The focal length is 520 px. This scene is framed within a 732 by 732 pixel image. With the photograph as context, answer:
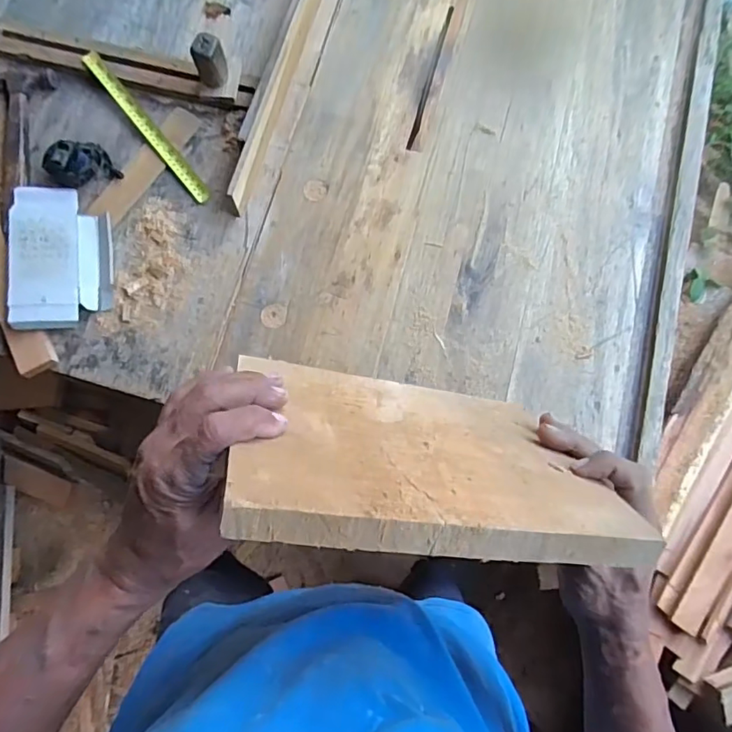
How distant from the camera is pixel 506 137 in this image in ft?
2.643

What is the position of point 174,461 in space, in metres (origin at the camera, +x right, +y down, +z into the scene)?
(-0.105, 0.052, 0.287)

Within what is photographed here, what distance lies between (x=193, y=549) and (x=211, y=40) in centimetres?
72.3

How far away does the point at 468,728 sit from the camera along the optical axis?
353 mm

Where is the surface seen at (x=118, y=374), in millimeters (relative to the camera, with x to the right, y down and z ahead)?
(-333, 12, 704)

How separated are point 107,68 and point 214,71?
0.597 ft

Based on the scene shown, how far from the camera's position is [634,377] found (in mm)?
705

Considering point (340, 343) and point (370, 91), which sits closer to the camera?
point (340, 343)

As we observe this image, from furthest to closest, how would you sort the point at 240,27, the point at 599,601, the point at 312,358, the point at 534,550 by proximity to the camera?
the point at 240,27 > the point at 312,358 > the point at 599,601 > the point at 534,550

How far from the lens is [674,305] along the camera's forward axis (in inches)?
28.60

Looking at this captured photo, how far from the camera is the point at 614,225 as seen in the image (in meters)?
0.767

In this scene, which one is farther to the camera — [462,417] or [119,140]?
[119,140]

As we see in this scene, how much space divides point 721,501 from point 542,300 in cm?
46.1

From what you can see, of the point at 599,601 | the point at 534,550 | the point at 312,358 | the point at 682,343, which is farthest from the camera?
the point at 682,343

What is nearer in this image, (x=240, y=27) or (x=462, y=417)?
(x=462, y=417)

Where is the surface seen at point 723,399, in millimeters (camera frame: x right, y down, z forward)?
(610, 58, 893)

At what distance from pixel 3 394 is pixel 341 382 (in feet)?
3.516

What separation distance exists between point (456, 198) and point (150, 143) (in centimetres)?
46.7

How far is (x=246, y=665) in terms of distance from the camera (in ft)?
1.035

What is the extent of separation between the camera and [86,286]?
28.36 inches

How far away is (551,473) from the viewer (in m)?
0.358

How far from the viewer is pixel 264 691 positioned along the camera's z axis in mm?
298

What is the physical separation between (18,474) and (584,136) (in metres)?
1.294
